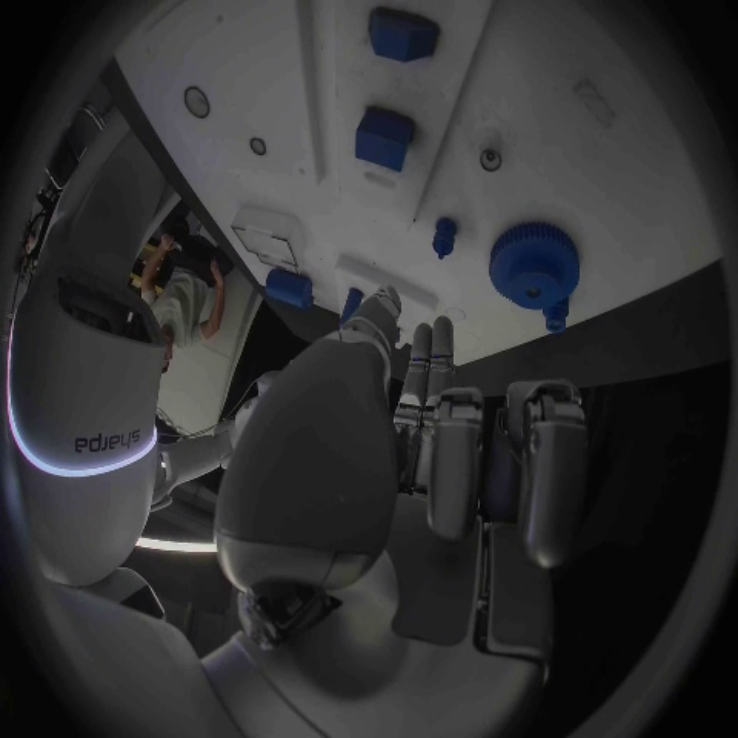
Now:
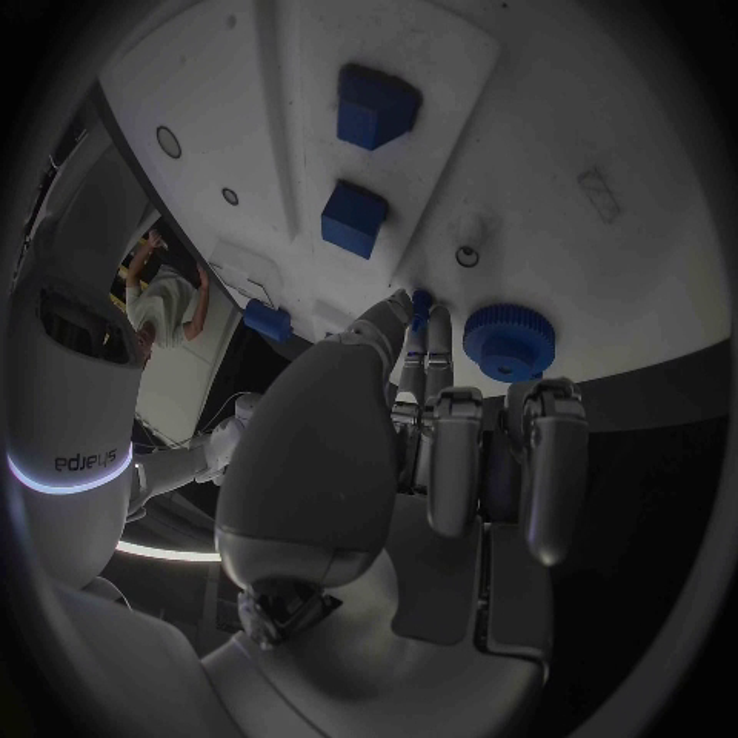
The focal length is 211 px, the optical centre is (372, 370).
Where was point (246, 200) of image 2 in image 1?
[274, 147]
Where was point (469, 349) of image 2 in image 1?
[496, 276]
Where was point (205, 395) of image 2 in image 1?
[226, 390]
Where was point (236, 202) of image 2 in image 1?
[263, 151]
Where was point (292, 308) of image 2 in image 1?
[314, 271]
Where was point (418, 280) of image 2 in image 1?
[443, 207]
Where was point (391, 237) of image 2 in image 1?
[417, 158]
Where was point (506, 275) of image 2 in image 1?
[526, 190]
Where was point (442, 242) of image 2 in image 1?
[464, 162]
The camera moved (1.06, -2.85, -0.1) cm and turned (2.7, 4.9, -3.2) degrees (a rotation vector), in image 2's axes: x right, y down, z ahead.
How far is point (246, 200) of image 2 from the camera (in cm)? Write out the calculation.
Match in image 1: (274, 147)
Lens distortion: too large to triangulate
Depth ≈ 9.0 cm
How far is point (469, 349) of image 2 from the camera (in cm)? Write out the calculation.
Match in image 1: (496, 276)
Lens distortion: too large to triangulate
Depth ≈ 13.3 cm
